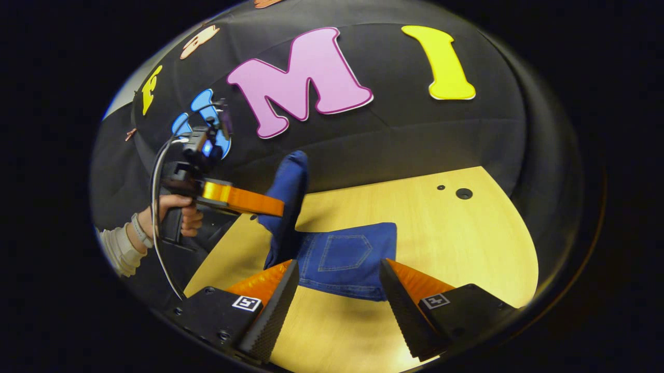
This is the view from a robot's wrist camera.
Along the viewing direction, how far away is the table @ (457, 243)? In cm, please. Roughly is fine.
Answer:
27 cm.
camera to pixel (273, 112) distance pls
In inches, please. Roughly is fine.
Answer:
16 in.
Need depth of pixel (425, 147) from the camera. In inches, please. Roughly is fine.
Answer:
17 in.
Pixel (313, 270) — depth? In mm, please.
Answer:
348 mm.
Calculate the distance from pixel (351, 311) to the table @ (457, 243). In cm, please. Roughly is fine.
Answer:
27 cm.
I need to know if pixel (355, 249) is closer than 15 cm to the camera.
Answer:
No.
